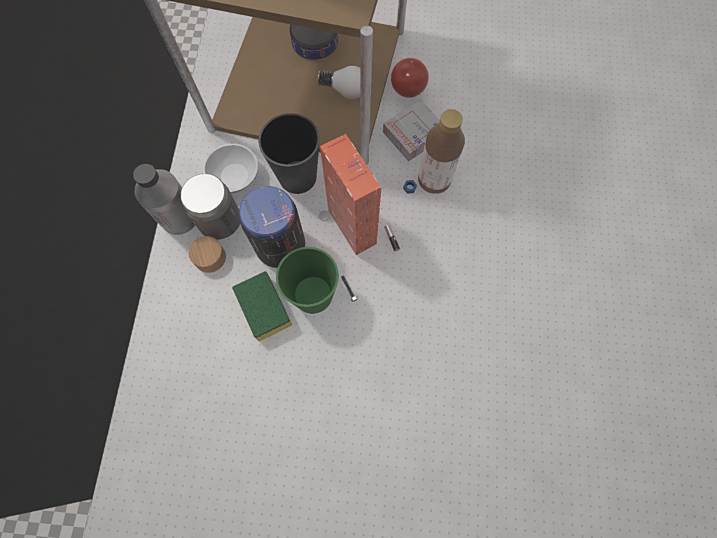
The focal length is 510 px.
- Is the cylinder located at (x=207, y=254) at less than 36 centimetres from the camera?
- Nope
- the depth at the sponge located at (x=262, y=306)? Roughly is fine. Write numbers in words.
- Seventy-five centimetres
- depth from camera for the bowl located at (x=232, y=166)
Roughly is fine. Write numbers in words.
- Eighty-six centimetres
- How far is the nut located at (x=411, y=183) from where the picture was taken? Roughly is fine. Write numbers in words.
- Eighty-four centimetres
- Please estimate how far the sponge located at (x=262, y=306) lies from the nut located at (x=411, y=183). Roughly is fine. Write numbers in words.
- Thirty-one centimetres
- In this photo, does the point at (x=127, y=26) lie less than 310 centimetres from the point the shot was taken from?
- Yep
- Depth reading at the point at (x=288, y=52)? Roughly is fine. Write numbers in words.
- Ninety-two centimetres
